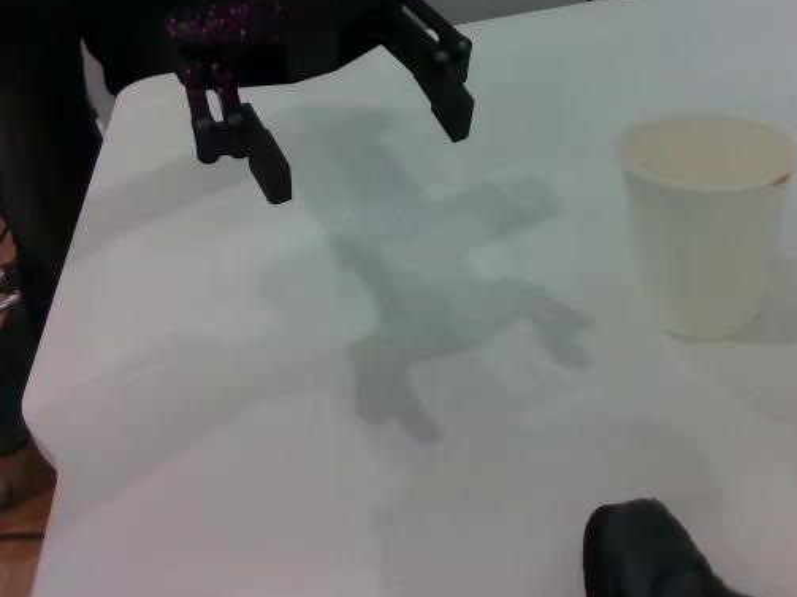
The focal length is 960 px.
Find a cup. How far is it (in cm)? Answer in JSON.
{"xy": [707, 224], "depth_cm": 38.5}
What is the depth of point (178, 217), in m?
0.563
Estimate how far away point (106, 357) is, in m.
0.454
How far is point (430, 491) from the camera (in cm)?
36.5
